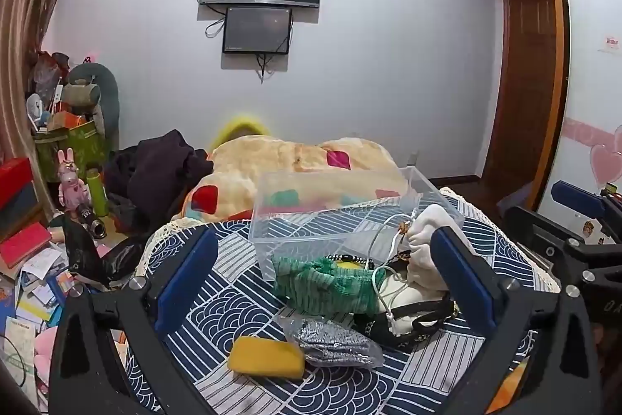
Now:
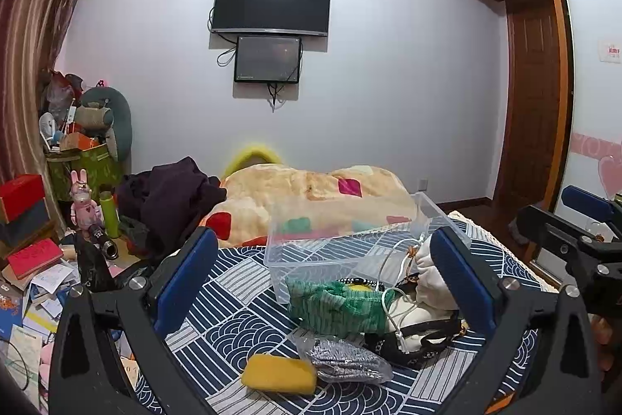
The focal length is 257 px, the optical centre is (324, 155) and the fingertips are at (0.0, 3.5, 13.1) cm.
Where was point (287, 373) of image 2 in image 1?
[275, 357]
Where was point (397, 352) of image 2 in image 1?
[388, 334]
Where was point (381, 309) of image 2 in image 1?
[371, 289]
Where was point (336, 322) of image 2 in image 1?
[324, 302]
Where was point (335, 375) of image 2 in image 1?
[324, 359]
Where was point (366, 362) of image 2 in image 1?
[356, 345]
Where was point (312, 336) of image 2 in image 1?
[299, 316]
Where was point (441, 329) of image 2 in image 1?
[433, 311]
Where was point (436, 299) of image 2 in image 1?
[429, 279]
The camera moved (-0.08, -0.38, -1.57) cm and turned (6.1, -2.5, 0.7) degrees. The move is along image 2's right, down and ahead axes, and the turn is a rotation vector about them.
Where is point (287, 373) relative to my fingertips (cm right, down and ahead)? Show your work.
Same point in image 1: (275, 357)
Lens distortion: too large to triangulate
Estimated depth ~ 16.2 cm
Right of the camera ~ -3.2 cm
Down from the camera ~ 19.0 cm
Offset = (right, down, depth) - fingertips = (-3.2, 19.0, 16.2) - (0.0, 3.5, 13.1) = (-3.2, 15.5, 3.1) cm
Between the fingers? no
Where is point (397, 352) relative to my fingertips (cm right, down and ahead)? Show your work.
Same point in image 1: (388, 334)
Lens distortion: too large to triangulate
Estimated depth ~ 18.4 cm
Right of the camera ~ 7.0 cm
Down from the camera ~ 18.8 cm
Offset = (right, down, depth) - fingertips = (7.0, 18.8, 18.4) - (0.0, 3.5, 13.1) = (7.0, 15.3, 5.3) cm
Between the fingers? no
